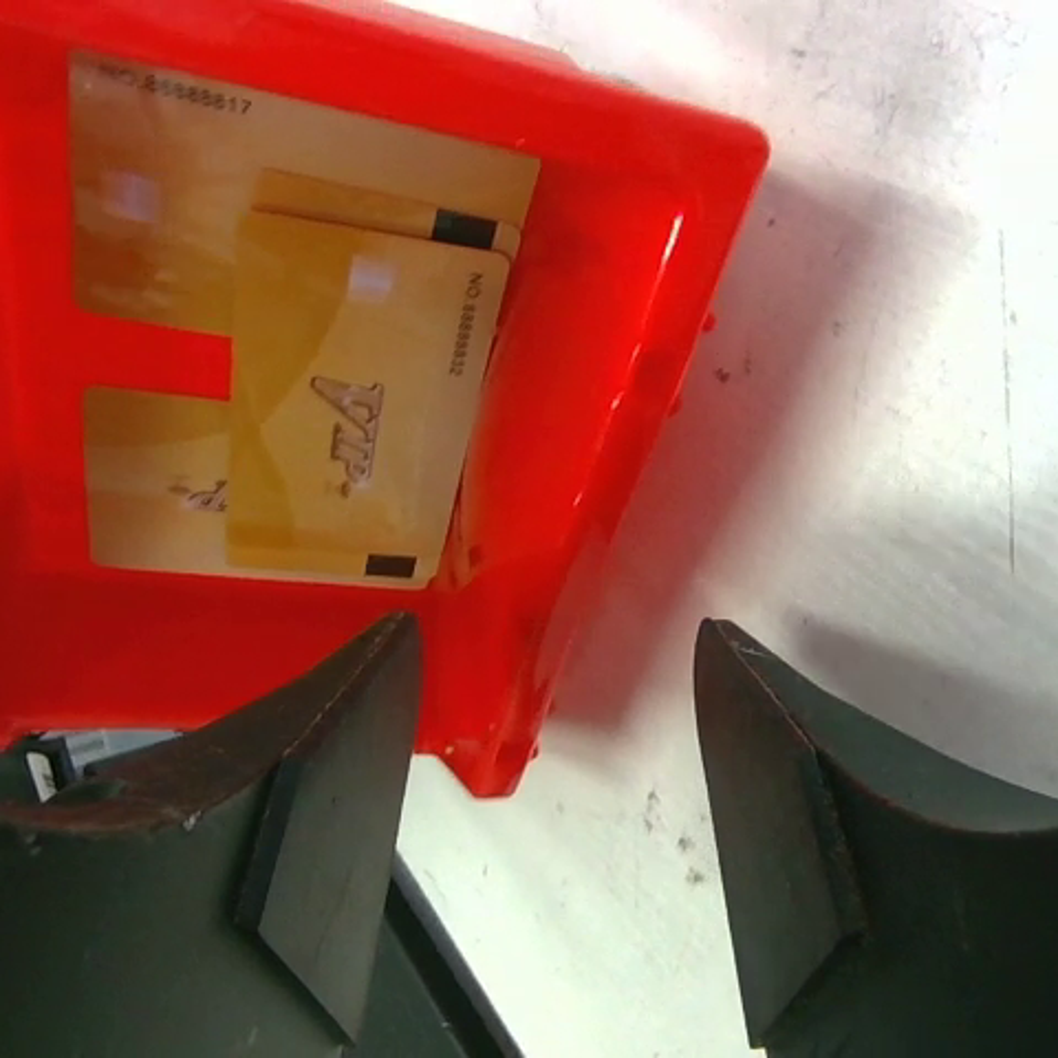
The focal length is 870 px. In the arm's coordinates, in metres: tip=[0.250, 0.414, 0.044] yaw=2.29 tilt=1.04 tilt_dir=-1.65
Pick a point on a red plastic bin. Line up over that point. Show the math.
Red plastic bin: pixel (7, 638)
Where the gripper would land: (555, 635)
Error right in the picture ≈ -0.094 m
Error up in the picture ≈ -0.011 m
Picture right, in the arm's axes = (cos(yaw), sin(yaw)) = (cos(2.29), sin(2.29)) = (-0.659, 0.752)
Picture up, in the arm's axes = (-sin(yaw), cos(yaw)) = (-0.752, -0.659)
Move = error right × picture right + error up × picture up = -0.094 × (-0.659, 0.752) + (-0.011) × (-0.752, -0.659) = (0.070, -0.063) m
New position = tip + move = (0.250, 0.414) + (0.070, -0.063) = (0.320, 0.351) m
Length of the move = √(0.070² + (-0.063)²) = 0.094 m
Lined up to begin with (within 0.02 m)? 0.094 ≥ 0.02, so no
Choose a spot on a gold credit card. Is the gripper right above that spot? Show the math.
Gold credit card: pixel (364, 329)
Where the gripper would land: (555, 635)
Error right in the picture ≈ -0.045 m
Error up in the picture ≈ 0.052 m
Picture right, in the arm's axes = (cos(yaw), sin(yaw)) = (cos(2.29), sin(2.29)) = (-0.659, 0.752)
Picture up, in the arm's axes = (-sin(yaw), cos(yaw)) = (-0.752, -0.659)
Move = error right × picture right + error up × picture up = -0.045 × (-0.659, 0.752) + 0.052 × (-0.752, -0.659) = (-0.009, -0.068) m
New position = tip + move = (0.250, 0.414) + (-0.009, -0.068) = (0.241, 0.346) m
Length of the move = √((-0.009)² + (-0.068)²) = 0.069 m
Lined up (within 0.02 m)? 0.069 ≥ 0.02, so no
